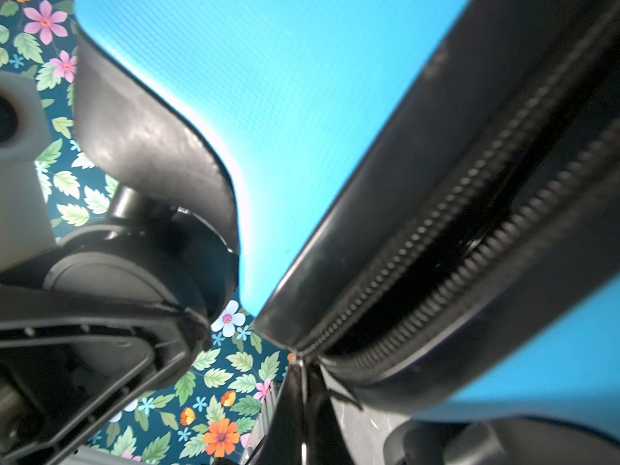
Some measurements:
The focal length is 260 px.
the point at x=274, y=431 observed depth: 66 millimetres.
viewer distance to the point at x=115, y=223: 95 millimetres.
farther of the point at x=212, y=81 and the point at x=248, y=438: The point at x=248, y=438.
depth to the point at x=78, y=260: 89 millimetres.
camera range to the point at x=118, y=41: 48 millimetres.
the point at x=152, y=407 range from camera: 643 millimetres.
